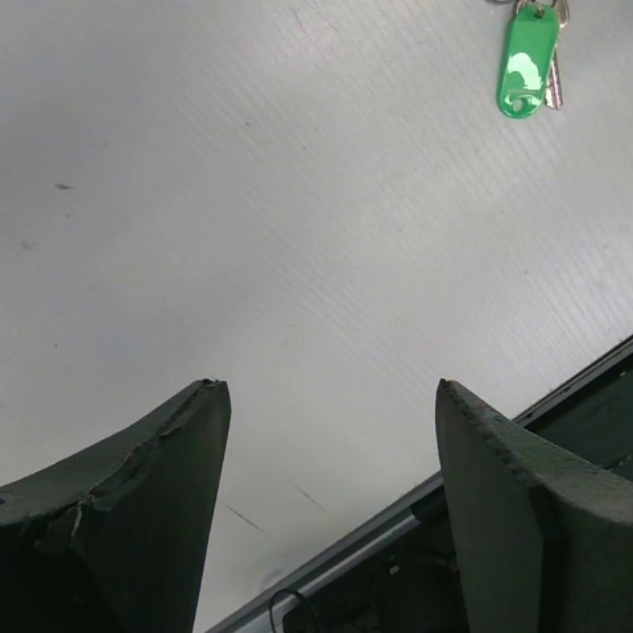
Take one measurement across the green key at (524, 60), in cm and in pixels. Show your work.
Actual size ≈ 2.1 cm
Opposite edges: (504, 56), (548, 65)
Apparent size = sqrt((548 - 504)^2 + (65 - 56)^2) = 45 px
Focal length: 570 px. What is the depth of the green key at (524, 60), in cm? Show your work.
Depth = focal length * actual size / apparent size = 570 * 2.1 / 45 = 26.6 cm
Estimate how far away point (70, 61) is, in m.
0.239
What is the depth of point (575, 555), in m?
0.063
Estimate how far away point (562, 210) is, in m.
0.299
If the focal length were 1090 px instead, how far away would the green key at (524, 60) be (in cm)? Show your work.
Depth = focal length * actual size / apparent size = 1090 * 2.1 / 45 = 50.9 cm
